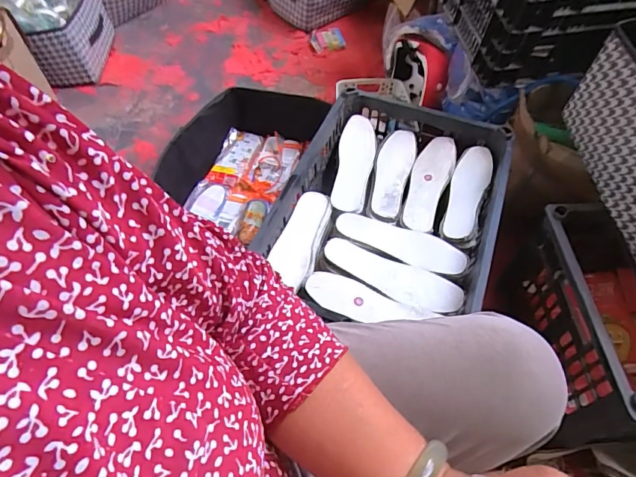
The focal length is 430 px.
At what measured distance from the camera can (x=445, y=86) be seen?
3.391 feet

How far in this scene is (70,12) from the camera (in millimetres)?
1426

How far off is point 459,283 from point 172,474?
579 millimetres

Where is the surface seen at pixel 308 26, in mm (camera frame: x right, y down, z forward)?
(-35, -785, 1599)

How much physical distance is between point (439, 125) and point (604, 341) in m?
0.480

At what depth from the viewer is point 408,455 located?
0.868 feet

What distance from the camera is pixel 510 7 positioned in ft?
2.424

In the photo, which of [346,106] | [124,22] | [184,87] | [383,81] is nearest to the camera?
[346,106]

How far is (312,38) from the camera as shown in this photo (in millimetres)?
1489

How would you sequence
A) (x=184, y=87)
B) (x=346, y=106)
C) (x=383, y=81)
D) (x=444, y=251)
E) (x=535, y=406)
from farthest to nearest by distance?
(x=184, y=87) → (x=383, y=81) → (x=346, y=106) → (x=444, y=251) → (x=535, y=406)

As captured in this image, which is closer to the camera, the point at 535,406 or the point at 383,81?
the point at 535,406

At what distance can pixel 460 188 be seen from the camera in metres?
0.805

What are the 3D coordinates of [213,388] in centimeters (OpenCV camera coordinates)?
(-5.5, 7.9, 22.8)

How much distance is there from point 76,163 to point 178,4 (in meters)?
1.822

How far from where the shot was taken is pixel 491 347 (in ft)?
1.248

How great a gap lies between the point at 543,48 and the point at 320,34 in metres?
0.844

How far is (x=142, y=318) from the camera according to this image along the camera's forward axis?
0.667 ft

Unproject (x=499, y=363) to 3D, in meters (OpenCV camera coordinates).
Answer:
(0.155, 0.107, 0.369)

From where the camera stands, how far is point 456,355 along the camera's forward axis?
38.2cm

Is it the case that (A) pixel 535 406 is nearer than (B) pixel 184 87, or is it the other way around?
(A) pixel 535 406

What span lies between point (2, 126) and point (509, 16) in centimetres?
81.6

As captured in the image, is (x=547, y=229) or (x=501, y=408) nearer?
(x=501, y=408)

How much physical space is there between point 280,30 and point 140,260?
5.205ft
